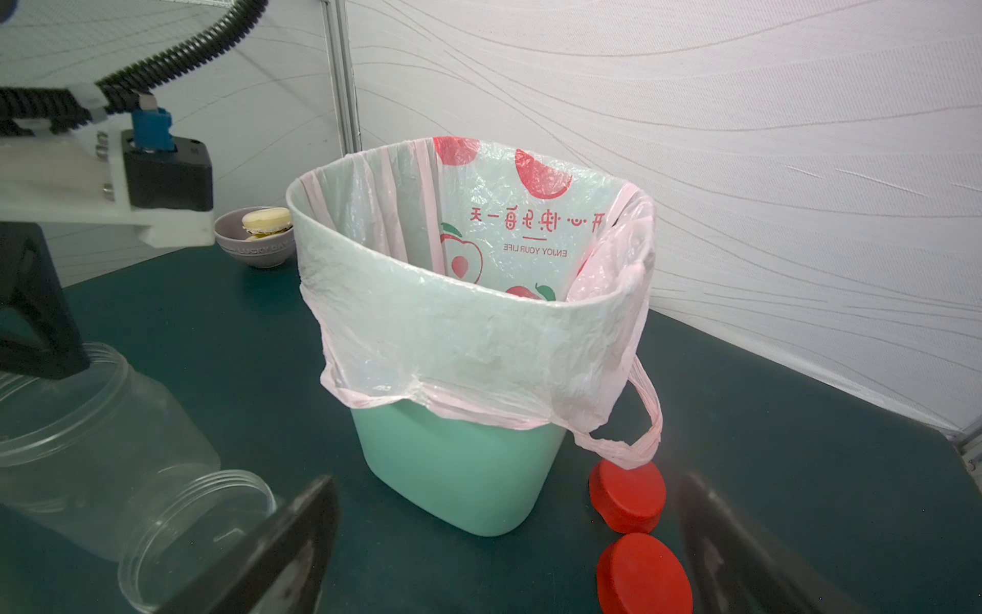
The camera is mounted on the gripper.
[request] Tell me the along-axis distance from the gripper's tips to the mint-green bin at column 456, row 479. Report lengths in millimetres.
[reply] 117
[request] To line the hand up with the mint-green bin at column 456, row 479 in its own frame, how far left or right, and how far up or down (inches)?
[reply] left 1.5, down 5.8
